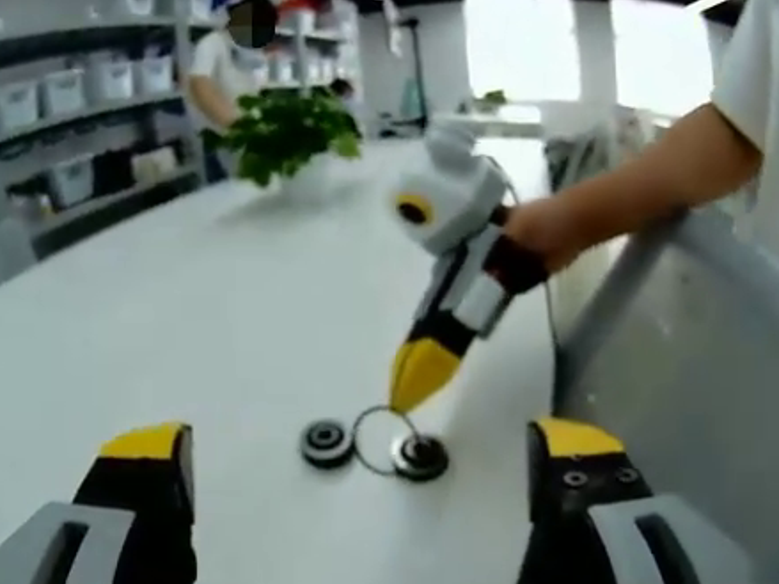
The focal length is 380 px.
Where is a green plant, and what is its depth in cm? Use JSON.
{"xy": [286, 126], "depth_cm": 84.3}
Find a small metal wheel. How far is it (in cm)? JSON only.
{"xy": [325, 441], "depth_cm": 26.8}
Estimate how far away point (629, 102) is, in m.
3.673
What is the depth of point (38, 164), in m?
1.798
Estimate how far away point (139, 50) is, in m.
2.220
